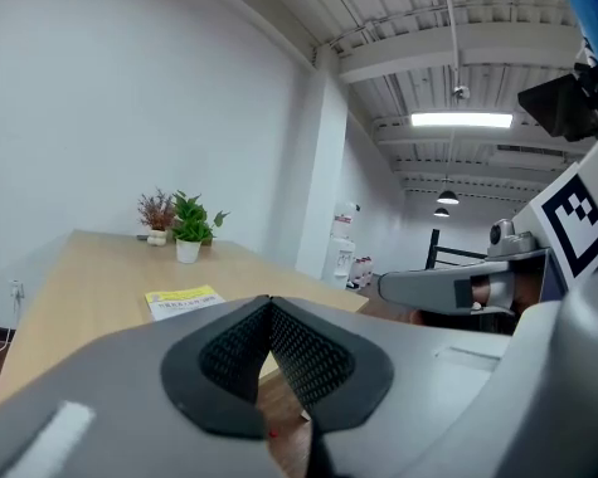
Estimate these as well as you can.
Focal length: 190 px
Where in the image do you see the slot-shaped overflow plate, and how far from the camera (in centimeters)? The camera can't see the slot-shaped overflow plate from here.
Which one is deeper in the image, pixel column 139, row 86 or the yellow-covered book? Pixel column 139, row 86 is further.
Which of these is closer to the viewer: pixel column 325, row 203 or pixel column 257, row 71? Pretty sure it's pixel column 257, row 71.
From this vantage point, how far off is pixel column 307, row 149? It's roughly 163.8 cm from the lens.
